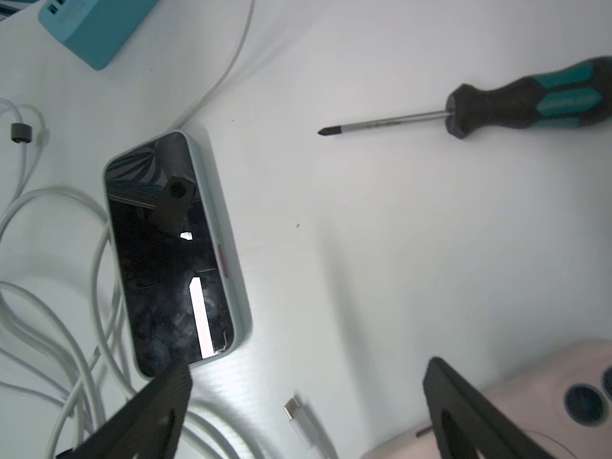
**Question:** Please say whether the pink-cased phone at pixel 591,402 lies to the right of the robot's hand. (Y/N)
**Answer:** Y.

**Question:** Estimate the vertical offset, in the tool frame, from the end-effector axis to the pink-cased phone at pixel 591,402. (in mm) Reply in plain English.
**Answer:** Just 37 mm down.

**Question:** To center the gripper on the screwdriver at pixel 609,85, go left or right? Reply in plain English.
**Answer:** Looks like right.

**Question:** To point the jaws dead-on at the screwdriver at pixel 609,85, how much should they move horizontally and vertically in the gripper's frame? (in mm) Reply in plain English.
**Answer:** Go 143 mm right and 86 mm up.

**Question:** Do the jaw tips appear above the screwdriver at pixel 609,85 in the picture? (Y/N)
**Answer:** N.

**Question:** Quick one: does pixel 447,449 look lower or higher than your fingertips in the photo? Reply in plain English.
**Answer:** In the photo, pixel 447,449 appears lower than the fingertips.

